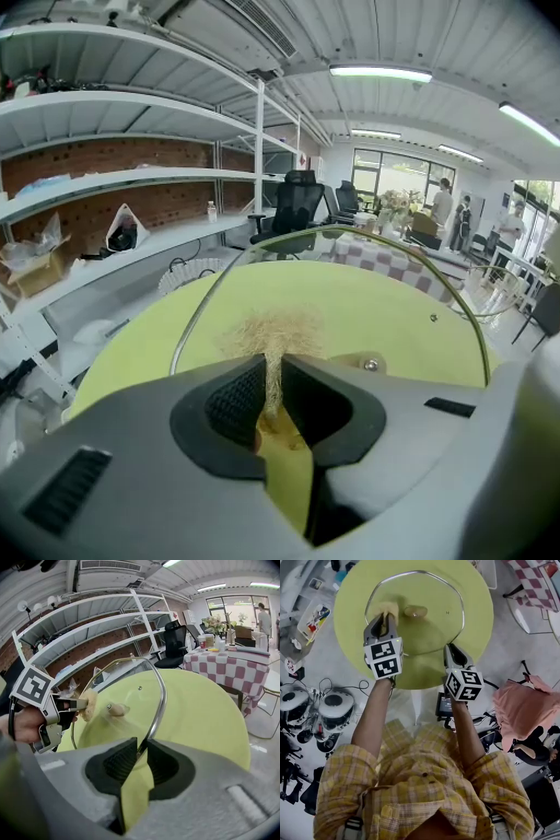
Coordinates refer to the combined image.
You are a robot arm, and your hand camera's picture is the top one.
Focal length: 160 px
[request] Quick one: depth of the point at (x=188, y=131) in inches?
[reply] approximately 40.0 inches
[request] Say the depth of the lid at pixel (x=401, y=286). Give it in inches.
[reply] approximately 13.0 inches
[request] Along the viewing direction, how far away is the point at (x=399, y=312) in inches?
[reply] approximately 10.1 inches
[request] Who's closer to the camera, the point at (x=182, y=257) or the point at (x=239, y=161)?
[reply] the point at (x=182, y=257)
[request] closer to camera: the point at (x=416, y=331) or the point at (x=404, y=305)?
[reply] the point at (x=416, y=331)
